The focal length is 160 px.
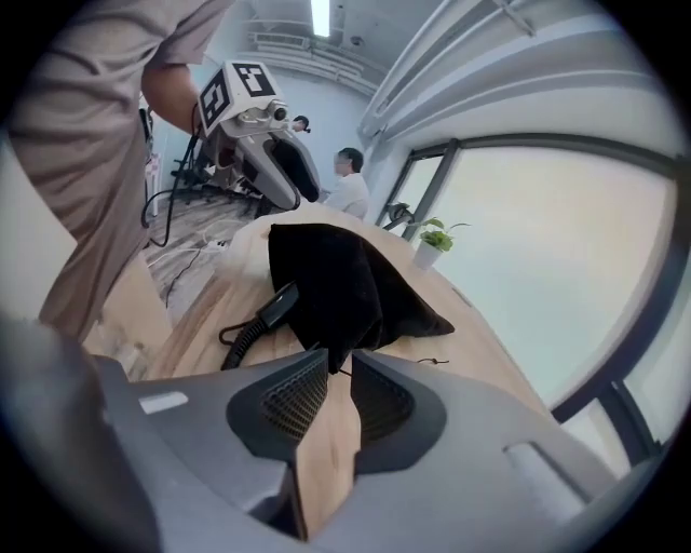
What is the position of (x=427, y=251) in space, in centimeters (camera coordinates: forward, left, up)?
(60.2, -32.9, 8.6)

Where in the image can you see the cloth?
(325,293)

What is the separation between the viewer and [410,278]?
48.7 cm

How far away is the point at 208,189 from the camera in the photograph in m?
2.506

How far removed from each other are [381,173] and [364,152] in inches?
38.14

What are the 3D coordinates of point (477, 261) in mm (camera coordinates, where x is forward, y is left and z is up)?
(837, -822, 68)

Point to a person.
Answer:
(348,178)

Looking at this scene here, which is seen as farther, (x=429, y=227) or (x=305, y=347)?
(x=429, y=227)

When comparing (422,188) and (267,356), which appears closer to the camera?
(267,356)

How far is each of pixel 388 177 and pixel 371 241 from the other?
191.9 cm

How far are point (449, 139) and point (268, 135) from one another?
185.5 cm

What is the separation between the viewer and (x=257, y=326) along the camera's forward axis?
0.150 m

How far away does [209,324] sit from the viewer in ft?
0.441

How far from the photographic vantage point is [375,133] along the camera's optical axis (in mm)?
2203

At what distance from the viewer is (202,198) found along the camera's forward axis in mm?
2218

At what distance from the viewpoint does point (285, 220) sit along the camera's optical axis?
47.9 centimetres

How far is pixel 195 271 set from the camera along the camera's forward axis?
3.455ft

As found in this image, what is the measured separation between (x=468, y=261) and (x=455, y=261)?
0.356ft

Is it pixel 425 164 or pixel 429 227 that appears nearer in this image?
pixel 429 227
